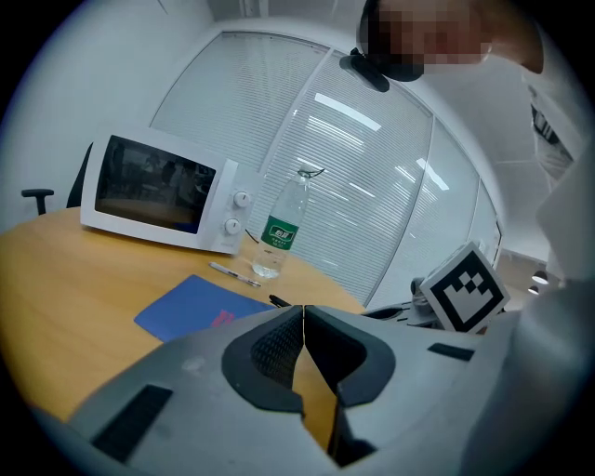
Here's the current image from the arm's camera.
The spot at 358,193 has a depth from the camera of 86 cm.
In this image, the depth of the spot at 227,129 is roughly 70 cm.
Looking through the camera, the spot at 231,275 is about 31 cm away.
